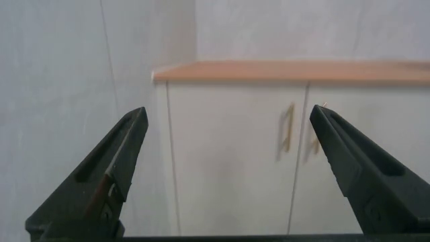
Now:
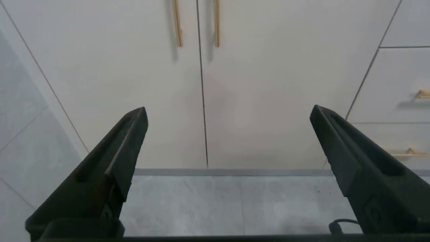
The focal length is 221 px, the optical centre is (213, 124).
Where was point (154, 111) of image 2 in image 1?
[250, 197]
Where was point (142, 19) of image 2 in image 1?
[262, 133]
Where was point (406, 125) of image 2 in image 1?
out of view
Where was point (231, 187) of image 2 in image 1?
out of view
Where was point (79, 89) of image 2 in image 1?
[197, 175]
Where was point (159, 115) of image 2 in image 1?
[253, 201]
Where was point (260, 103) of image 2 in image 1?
[340, 198]
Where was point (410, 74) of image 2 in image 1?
out of view
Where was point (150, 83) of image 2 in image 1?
[254, 175]
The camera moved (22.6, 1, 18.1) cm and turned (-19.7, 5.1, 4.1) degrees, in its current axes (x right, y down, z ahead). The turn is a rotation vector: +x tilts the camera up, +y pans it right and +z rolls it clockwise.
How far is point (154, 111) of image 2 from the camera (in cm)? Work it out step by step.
In image 1: (250, 197)
Lens distortion: small
Corrected for the turn = (250, 197) rotated by (19.7, -5.1, -4.1) degrees = (231, 116)
Parallax in x = 231 - 154 = 77 px
Pixels from centre = 231 - 213 = 18 px
Depth = (focal length * move right - pixels from centre * move ahead) / parallax = (221 * 22.6 - 18 * 18.1) / 77 = (4994.6 - 325.8) / 77 = 4668.8 / 77 = 60.6 cm
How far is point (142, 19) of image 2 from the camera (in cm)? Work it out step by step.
In image 1: (262, 133)
Lens distortion: small
Corrected for the turn = (262, 133) rotated by (19.7, -5.1, -4.1) degrees = (241, 52)
Parallax in x = 241 - 142 = 99 px
Pixels from centre = 241 - 213 = 28 px
Depth = (focal length * move right - pixels from centre * move ahead) / parallax = (221 * 22.6 - 28 * 18.1) / 99 = (4994.6 - 506.8) / 99 = 4487.8 / 99 = 45.3 cm
